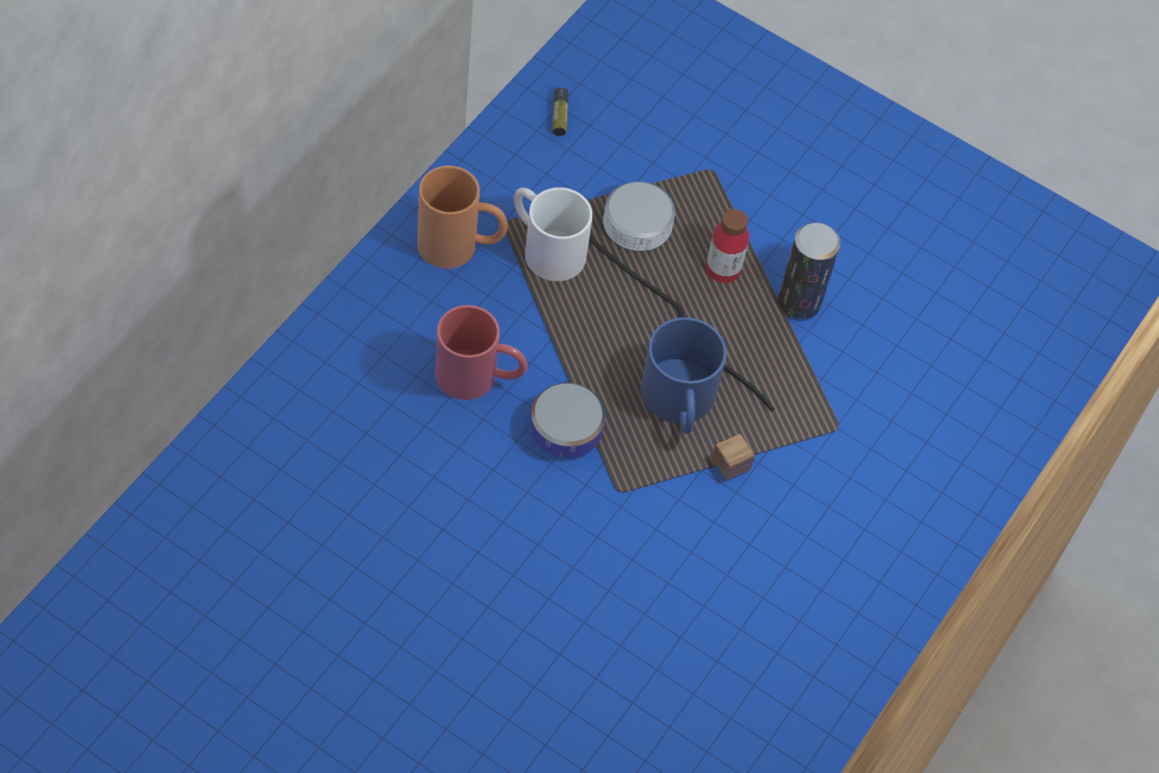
Input: Nearer to camera: the bottle at [728, 247], or the spot at [905, 753]?
Output: the spot at [905, 753]
Input: Depth to the can at [567, 420], please. Answer in m. No need to be exact.
Output: about 2.6 meters
Input: Checking: how far is the mug at [555, 232] from my camera right now in m? No need to be exact.
Output: about 2.7 meters
Input: Between the spot at [310, 106] and the block at [732, 456], what's closest to the camera?
Output: the block at [732, 456]
Input: The spot at [578, 384] — depth in m? No need to be exact.
Output: about 2.6 meters
Input: If I'm looking through this camera, how far away is the spot at [653, 348] in m? No need to be exact.
Output: about 2.6 meters
Input: dist the mug at [555, 232] to the can at [567, 420] in m? No need to be exact.
Output: about 0.3 meters
Input: What's the depth to the spot at [676, 328] in m? No need to be exact.
Output: about 2.6 meters
